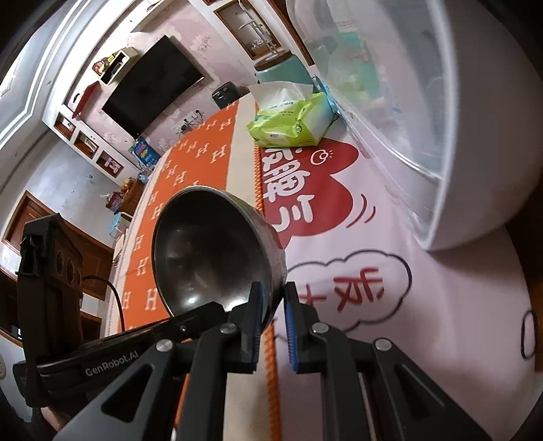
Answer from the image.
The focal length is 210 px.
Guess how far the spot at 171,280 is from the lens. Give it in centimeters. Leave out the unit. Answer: 15.8
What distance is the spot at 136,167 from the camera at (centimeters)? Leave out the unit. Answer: 211.8
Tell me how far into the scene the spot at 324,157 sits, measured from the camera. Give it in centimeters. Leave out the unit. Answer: 29.1
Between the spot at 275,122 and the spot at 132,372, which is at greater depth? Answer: spot at 275,122
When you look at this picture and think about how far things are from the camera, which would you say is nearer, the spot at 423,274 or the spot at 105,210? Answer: spot at 423,274
